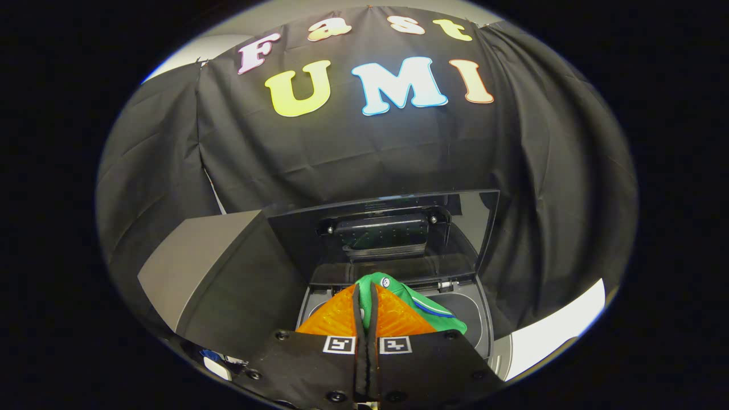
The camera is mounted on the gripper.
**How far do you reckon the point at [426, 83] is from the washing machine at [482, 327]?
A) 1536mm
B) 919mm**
B

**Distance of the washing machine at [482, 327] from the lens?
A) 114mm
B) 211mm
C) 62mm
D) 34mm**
B

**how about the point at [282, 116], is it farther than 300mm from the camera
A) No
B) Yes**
B

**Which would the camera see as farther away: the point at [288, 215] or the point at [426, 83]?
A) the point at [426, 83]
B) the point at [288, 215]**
A

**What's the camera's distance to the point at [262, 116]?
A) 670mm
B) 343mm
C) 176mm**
A

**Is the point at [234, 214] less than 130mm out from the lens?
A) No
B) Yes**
A

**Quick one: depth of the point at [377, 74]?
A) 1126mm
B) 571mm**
B

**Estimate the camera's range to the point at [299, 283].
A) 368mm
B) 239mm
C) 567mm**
A

